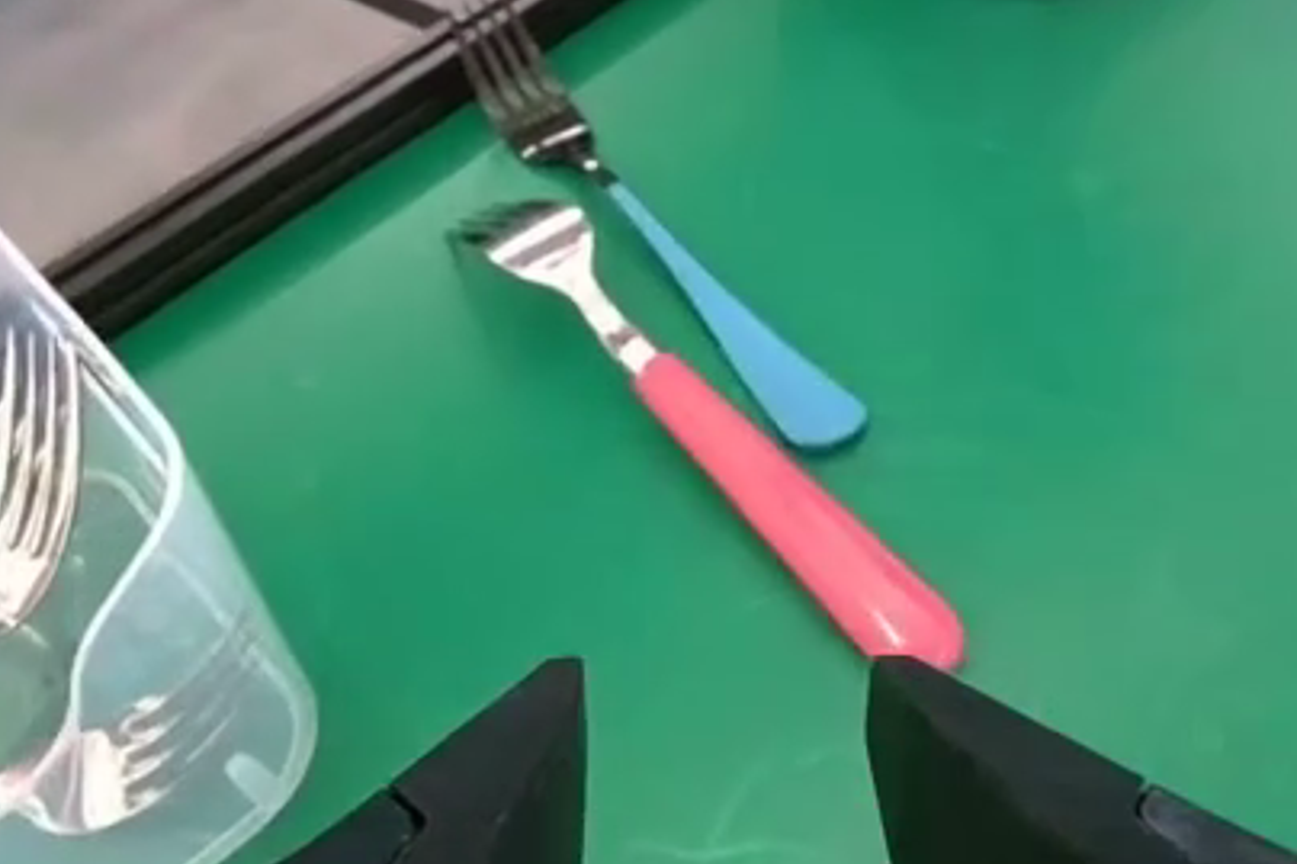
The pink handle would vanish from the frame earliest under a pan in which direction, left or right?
Left
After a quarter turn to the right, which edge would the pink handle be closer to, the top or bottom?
Bottom
